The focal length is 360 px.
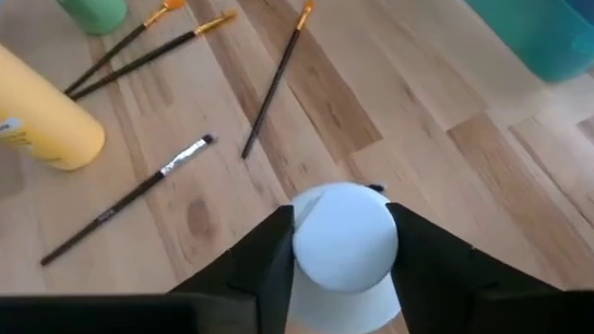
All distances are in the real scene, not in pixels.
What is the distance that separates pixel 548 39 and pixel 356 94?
148mm

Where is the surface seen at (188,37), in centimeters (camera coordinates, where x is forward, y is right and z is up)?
(33.0, -10.1, 12.1)

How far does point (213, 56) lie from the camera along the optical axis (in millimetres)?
321

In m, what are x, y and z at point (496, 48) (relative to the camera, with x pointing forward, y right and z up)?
(0.296, 0.173, 0.103)

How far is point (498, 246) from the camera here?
0.237m

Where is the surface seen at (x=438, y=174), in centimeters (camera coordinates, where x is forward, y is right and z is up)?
(26.0, 10.6, -0.5)

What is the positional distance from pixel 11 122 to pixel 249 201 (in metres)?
0.158

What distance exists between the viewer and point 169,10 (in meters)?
0.348

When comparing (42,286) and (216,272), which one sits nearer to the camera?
(216,272)

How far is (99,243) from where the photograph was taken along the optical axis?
26.6 cm

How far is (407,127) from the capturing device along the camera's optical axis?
276 mm

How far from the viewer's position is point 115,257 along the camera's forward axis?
261mm

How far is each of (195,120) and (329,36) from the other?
5.52 inches

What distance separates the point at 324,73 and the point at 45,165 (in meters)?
0.243

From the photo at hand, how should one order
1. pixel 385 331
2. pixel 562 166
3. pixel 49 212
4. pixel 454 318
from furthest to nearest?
pixel 49 212 > pixel 562 166 > pixel 385 331 > pixel 454 318

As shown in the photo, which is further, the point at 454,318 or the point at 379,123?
the point at 379,123

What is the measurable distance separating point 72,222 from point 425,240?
28.0cm

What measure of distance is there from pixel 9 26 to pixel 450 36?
0.431m

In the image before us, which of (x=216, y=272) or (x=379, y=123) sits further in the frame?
(x=379, y=123)

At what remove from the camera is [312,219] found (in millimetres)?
92

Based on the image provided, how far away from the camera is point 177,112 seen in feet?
0.992

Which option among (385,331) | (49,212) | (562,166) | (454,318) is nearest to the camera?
(454,318)

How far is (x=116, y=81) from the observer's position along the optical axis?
32.1 centimetres
